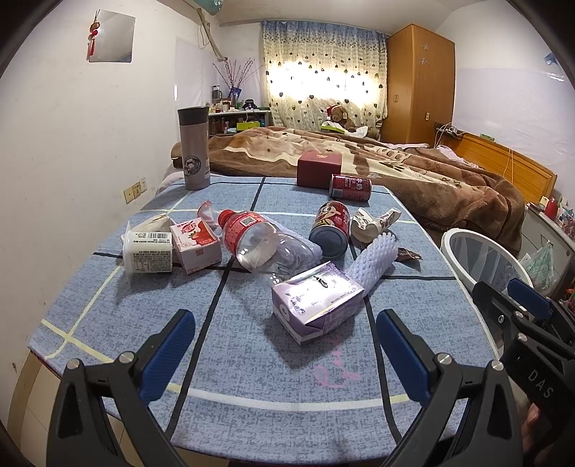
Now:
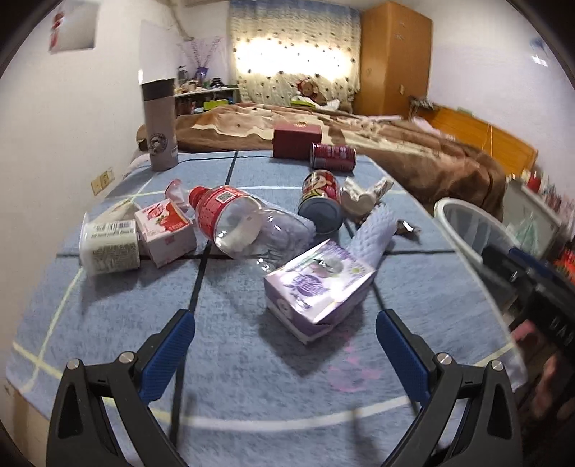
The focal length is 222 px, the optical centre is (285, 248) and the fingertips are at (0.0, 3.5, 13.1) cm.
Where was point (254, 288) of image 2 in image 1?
[264, 297]
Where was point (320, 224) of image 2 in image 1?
[327, 249]
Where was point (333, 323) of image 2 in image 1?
[323, 328]
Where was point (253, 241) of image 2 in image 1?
[268, 259]
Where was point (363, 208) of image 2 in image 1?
[369, 237]
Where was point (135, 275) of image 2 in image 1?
[167, 278]
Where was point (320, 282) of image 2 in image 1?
[315, 294]
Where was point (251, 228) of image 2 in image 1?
[267, 248]
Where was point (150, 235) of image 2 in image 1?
[183, 247]
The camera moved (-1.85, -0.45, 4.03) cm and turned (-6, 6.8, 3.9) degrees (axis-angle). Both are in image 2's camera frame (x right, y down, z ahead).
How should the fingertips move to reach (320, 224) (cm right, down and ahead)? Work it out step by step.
In image 1: (327, 249)
Lens distortion: small
Corrected for the turn = (327, 249) rotated by (6, -6.8, -3.9) degrees = (300, 224)
Parallax in x = 300 - 320 = -20 px
Pixels from centre = 300 - 285 = 15 px
Depth = (focal length × move right - pixels from centre × move ahead) / parallax = (222 × (-1.85) - 15 × 4.03) / (-20) = (-410.7 - 60.45) / (-20) = -471.15 / (-20) = 23.6 cm
Right of the camera = (x - centre x) × depth / focal length = (320 - 285) × 23.6 / 222 = 3.7 cm
Down from the camera = (y - centre y) × depth / focal length = (224 - 248) × 23.6 / 222 = -2.6 cm
Offset = (right, down, depth) - fingertips = (3.7, -2.6, 23.6) - (0.0, 3.5, 13.1) = (3.7, -6.1, 10.5) cm
Between the fingers? no
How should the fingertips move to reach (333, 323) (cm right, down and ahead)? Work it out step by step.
In image 1: (323, 328)
Lens distortion: small
Corrected for the turn = (323, 328) rotated by (6, -6.8, -3.9) degrees = (300, 300)
Parallax in x = 300 - 333 = -33 px
Pixels from centre = 300 - 285 = 15 px
Depth = (focal length × move right - pixels from centre × move ahead) / parallax = (222 × (-1.85) - 15 × 4.03) / (-33) = (-410.7 - 60.45) / (-33) = -471.15 / (-33) = 14.3 cm
Right of the camera ≈ 3.3 cm
Down from the camera ≈ 5.1 cm
Offset = (right, down, depth) - fingertips = (3.3, 5.1, 14.3) - (0.0, 3.5, 13.1) = (3.3, 1.6, 1.2) cm
Between the fingers? no
